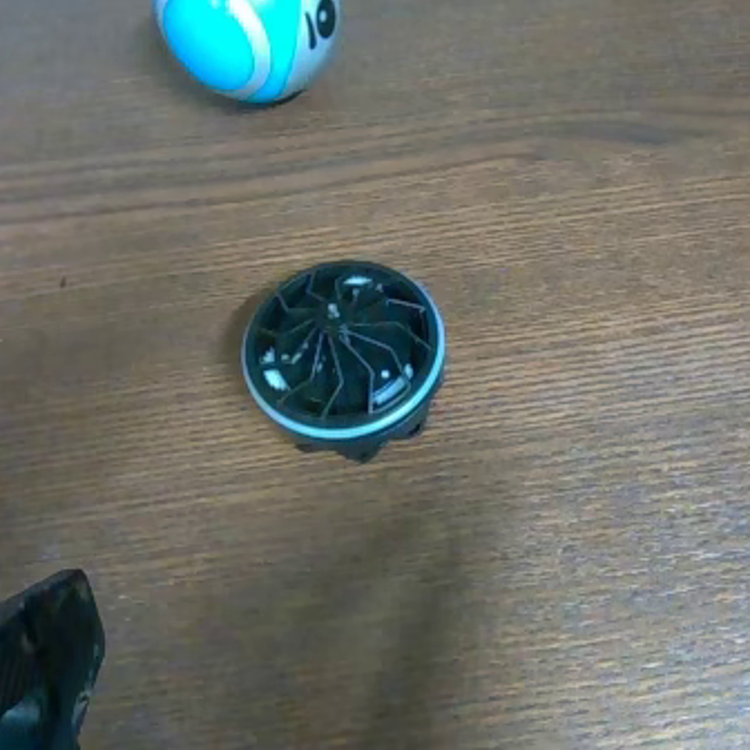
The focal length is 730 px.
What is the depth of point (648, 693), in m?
0.166
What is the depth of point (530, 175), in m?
0.245
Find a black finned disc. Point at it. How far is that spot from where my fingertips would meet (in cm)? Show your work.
Where the fingertips would meet: at (445, 611), depth: about 9.5 cm
Black finned disc: at (347, 329), depth: about 18.9 cm
Ahead = object depth - fingertip depth = 18.9 - 9.5 = 9.4 cm
Right of the fingertips: about -2.6 cm
Down from the fingertips: about -3.9 cm
Straight-line distance = sqrt(ahead^2 + right^2 + down^2) = sqrt(9.4^2 + (-2.6)^2 + (-3.9)^2) = 10.5 cm
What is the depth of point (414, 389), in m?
0.181
